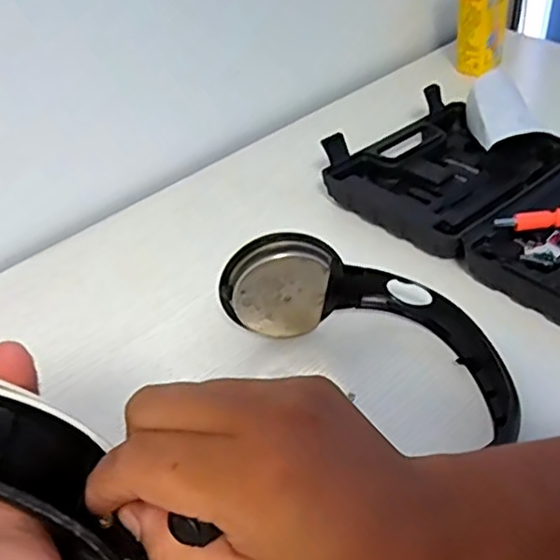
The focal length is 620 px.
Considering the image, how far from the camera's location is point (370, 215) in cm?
59.7

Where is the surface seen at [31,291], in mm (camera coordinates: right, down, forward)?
(-209, 15, 578)

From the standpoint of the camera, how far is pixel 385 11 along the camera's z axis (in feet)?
4.308

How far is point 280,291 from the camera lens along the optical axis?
45.5 cm

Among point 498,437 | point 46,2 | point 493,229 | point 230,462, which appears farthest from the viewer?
point 46,2

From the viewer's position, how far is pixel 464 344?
18.11 inches

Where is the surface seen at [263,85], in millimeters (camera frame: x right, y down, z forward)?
(-28, -436, 1575)

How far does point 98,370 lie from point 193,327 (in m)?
0.078

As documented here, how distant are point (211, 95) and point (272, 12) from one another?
25.9 centimetres

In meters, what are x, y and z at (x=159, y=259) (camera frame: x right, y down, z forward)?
(-0.110, -0.015, 0.624)

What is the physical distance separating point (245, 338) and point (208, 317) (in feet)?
0.145

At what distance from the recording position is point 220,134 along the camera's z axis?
1687 mm

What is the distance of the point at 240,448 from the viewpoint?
171 mm

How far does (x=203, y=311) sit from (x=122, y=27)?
4.095 ft

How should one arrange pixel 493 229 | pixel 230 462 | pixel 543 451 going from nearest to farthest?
pixel 230 462 → pixel 543 451 → pixel 493 229

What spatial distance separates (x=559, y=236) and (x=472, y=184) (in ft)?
0.372

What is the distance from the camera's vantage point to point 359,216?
0.614 meters

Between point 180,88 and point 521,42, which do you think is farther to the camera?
point 180,88

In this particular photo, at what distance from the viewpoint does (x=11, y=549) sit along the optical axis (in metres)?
0.168

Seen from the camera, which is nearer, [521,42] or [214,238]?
[214,238]

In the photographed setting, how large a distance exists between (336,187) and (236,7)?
1.013 metres

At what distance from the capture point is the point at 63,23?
5.249ft

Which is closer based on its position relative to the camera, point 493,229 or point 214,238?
point 493,229
